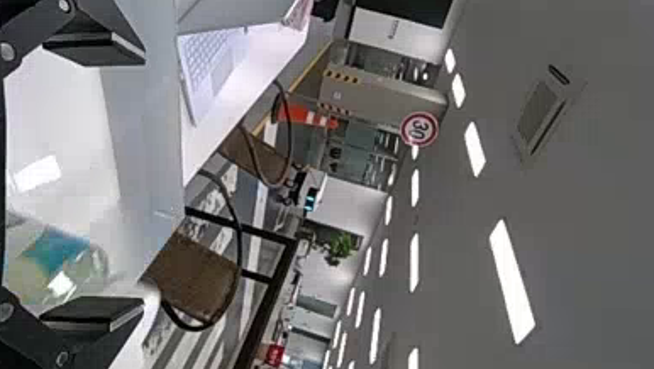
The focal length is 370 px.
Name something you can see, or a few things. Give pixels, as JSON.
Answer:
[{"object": "bottle", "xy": [56, 266]}]

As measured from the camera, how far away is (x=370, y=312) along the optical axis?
8732mm

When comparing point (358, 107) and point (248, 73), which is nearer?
point (248, 73)

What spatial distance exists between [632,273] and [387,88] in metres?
6.44

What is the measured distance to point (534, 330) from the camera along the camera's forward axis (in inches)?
109.84

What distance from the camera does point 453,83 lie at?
8.07 metres

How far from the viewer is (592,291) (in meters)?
2.34

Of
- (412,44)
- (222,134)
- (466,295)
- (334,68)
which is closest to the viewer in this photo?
(222,134)

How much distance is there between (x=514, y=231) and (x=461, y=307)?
3.900ft

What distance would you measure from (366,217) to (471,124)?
6333 mm

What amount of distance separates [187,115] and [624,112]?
2.87 m

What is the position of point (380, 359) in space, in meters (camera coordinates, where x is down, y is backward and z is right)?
(3.253, -6.827, 0.983)

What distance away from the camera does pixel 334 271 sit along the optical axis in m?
10.99

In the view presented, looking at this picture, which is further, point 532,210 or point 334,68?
point 334,68

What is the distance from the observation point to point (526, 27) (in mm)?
4805

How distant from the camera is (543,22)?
168.61 inches

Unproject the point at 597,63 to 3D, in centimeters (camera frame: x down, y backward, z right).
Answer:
(-96.7, -296.3, 215.0)

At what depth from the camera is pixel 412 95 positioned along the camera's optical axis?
7941mm
